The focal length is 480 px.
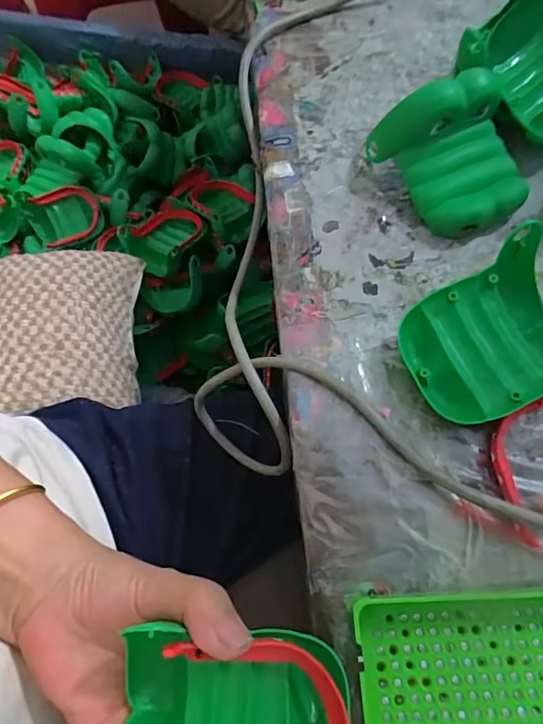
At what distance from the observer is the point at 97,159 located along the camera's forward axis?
65.9cm

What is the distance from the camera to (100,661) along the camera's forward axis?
0.224 m

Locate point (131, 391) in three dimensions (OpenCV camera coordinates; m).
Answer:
(-0.151, 0.031, 0.516)

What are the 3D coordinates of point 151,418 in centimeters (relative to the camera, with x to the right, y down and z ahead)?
(-10.4, 4.9, 41.6)

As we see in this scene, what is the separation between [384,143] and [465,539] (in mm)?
251

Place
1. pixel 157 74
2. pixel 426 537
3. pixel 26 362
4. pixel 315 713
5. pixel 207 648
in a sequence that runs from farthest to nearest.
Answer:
pixel 157 74, pixel 26 362, pixel 426 537, pixel 315 713, pixel 207 648

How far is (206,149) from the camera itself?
2.228 ft

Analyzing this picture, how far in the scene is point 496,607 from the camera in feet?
0.782

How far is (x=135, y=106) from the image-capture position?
0.671 m

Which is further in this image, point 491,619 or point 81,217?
point 81,217

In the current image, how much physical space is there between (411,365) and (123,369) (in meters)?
0.326

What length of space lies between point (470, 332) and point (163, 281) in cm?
42.3

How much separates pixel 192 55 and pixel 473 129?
1.899ft

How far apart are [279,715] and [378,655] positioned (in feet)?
0.187

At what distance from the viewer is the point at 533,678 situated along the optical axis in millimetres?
228

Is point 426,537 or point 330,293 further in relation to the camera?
point 330,293

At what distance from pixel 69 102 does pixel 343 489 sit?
0.654m

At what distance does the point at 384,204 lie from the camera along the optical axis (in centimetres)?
32.5

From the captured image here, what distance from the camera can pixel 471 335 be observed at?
27.3 cm

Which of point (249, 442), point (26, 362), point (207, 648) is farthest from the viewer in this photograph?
point (26, 362)

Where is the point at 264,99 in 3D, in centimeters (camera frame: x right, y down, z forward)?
(-0.5, -19.5, 35.7)

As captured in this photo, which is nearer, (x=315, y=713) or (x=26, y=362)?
(x=315, y=713)

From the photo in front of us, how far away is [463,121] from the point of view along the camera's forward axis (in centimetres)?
29.8
